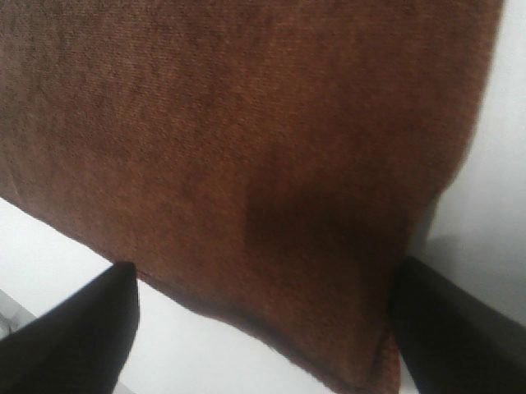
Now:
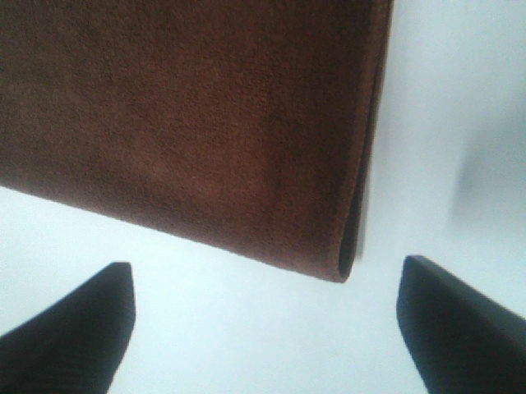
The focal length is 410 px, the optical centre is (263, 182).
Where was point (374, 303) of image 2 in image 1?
out of view
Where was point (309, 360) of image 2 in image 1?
out of view
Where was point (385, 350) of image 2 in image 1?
out of view
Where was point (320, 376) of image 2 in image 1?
out of view
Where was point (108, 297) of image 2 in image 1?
on the gripper
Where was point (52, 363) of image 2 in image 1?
on the gripper
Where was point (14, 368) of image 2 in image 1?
on the gripper
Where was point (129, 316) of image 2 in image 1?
on the gripper
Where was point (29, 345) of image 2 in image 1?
on the gripper
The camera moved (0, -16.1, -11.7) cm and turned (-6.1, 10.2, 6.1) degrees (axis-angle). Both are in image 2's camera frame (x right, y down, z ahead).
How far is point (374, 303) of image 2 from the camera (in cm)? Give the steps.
Same point in image 1: out of view, so can't triangulate
Depth: about 18.1 cm
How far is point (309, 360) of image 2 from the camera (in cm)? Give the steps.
Same point in image 1: out of view, so can't triangulate
Depth: about 20.8 cm
